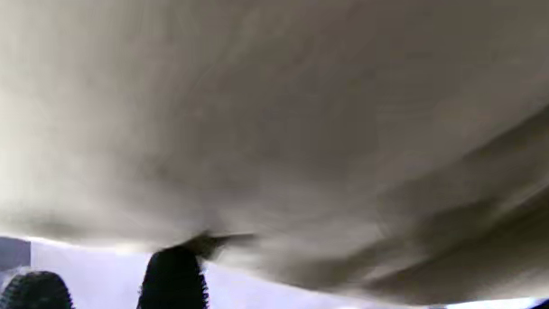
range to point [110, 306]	52 cm
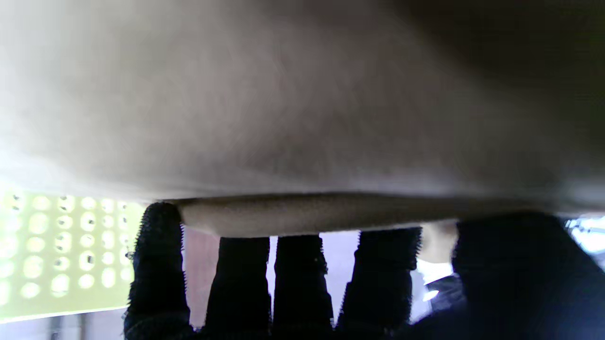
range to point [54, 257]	22 cm
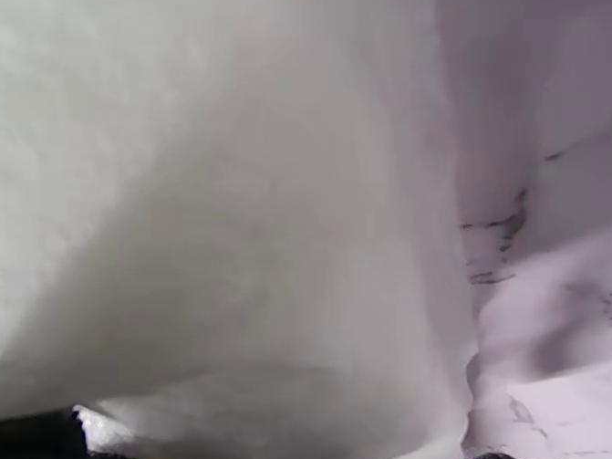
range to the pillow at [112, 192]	8 cm
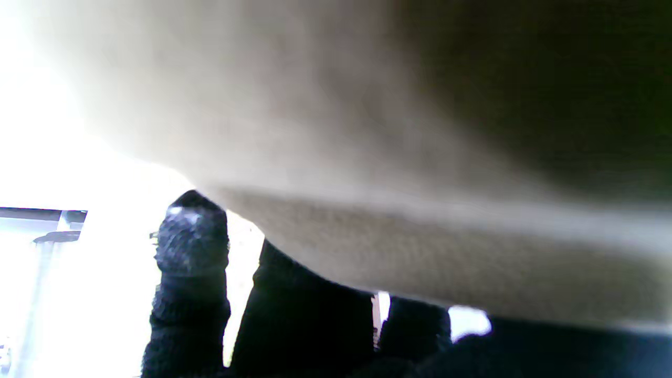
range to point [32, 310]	39 cm
